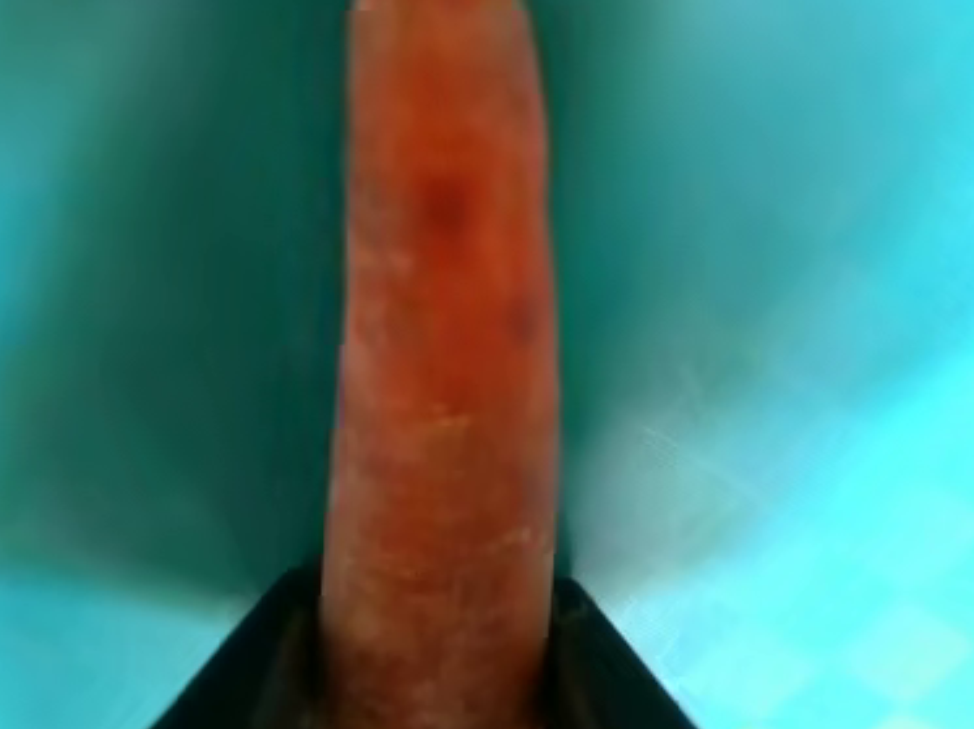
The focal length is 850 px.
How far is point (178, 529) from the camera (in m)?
0.09
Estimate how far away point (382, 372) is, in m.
0.07
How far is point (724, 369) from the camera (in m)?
0.09
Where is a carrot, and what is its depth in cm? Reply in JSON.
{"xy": [442, 474], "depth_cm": 7.1}
